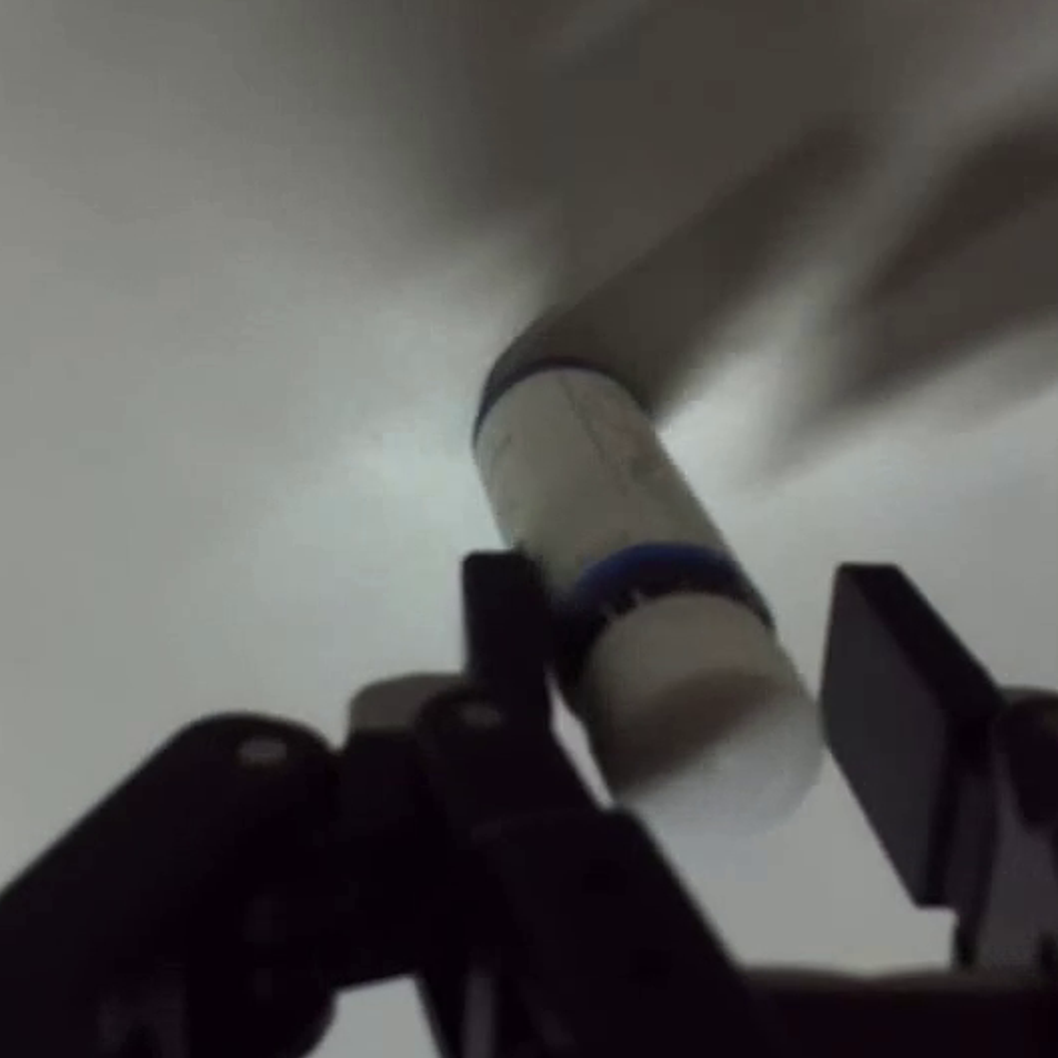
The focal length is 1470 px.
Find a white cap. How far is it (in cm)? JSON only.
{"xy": [696, 704], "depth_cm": 13.9}
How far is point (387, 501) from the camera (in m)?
0.220
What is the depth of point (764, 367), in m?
0.204
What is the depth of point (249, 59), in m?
0.194
